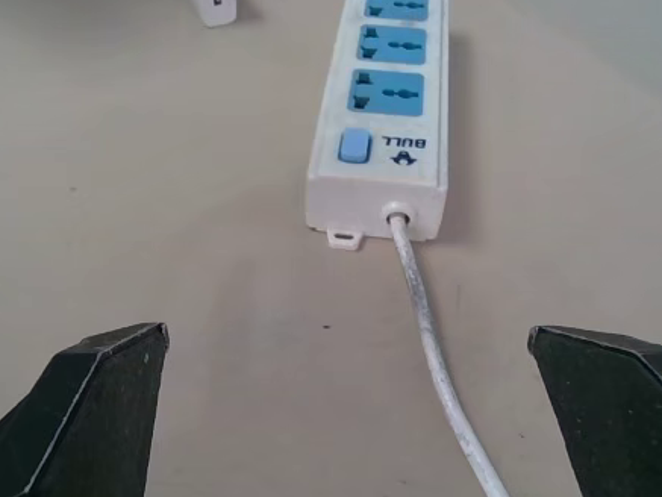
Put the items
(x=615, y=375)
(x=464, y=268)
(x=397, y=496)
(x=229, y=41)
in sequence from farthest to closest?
(x=229, y=41), (x=464, y=268), (x=397, y=496), (x=615, y=375)

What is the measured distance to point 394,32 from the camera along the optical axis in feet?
0.969

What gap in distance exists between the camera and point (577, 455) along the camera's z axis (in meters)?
0.089

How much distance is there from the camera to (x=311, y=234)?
0.868ft

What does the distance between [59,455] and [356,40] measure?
26.5cm

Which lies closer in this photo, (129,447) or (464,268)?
(129,447)

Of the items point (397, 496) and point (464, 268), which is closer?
point (397, 496)

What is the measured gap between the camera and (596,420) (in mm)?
84

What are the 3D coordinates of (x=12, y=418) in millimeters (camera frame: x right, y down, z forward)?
(-35, 19, 62)

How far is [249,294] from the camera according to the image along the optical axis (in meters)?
0.242

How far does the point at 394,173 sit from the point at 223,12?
19.8cm

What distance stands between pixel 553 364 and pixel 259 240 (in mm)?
178

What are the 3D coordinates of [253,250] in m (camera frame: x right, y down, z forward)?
(-0.033, 0.001, 0.257)

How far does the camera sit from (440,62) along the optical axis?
0.283 metres

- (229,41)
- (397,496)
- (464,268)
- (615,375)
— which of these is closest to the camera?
(615,375)

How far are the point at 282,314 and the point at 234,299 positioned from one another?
2.1cm

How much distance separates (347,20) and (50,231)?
0.174 m

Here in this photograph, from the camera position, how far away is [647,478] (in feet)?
0.238

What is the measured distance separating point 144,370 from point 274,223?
0.591ft

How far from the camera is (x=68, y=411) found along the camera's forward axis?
0.207 feet

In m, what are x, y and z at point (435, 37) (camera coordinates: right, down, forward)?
(0.050, -0.102, 0.296)

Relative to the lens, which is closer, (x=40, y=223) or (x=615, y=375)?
(x=615, y=375)

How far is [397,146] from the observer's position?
0.243m
